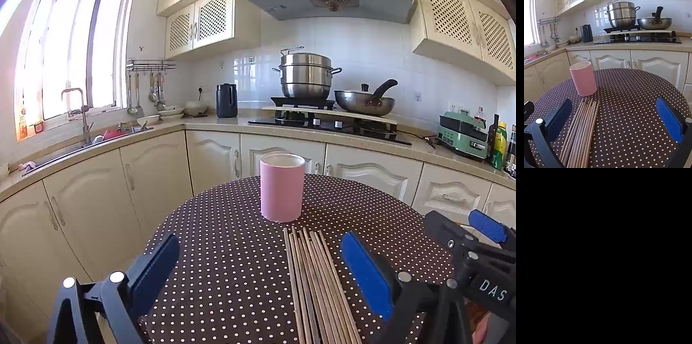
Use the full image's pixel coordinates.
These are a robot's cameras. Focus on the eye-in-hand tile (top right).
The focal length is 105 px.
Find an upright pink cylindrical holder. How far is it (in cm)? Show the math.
Location: (583, 80)
Edge pixels: (573, 82), (594, 76)
Span in pixels = sqrt((594 - 573)^2 + (82 - 76)^2) = 22 px
True span: about 7.7 cm
Depth = focal length * true span / span in pixels = 105 * 7.7 / 22 = 36.8 cm
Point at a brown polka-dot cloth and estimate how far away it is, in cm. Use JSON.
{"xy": [630, 108], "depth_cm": 27.9}
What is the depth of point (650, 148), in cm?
15.7
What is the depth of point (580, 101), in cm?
33.6
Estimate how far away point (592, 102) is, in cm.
32.5
